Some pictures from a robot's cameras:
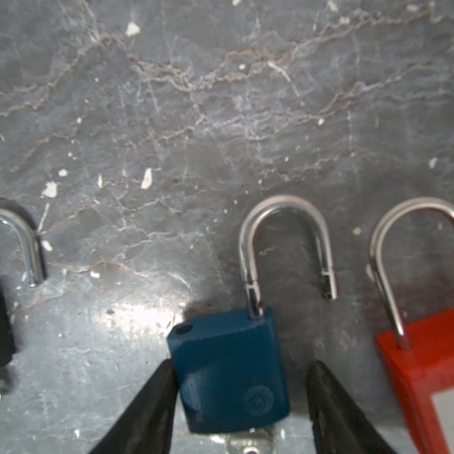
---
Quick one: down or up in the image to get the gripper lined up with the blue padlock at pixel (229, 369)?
up
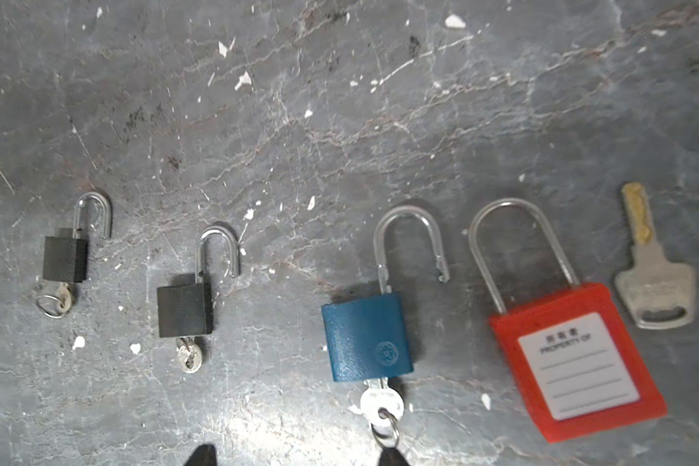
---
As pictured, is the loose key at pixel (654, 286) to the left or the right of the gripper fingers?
right
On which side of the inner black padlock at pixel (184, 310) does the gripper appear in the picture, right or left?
right
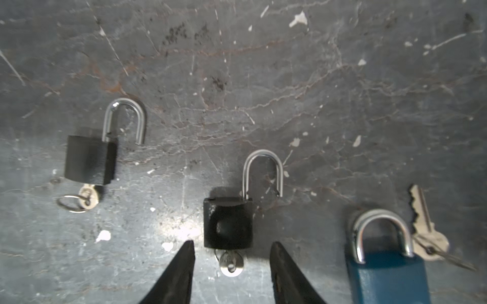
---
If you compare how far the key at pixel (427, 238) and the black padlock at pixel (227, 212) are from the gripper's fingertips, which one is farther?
key
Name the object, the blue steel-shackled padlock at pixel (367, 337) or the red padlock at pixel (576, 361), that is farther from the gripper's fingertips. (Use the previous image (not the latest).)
red padlock
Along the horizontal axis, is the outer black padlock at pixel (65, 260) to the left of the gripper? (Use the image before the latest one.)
yes
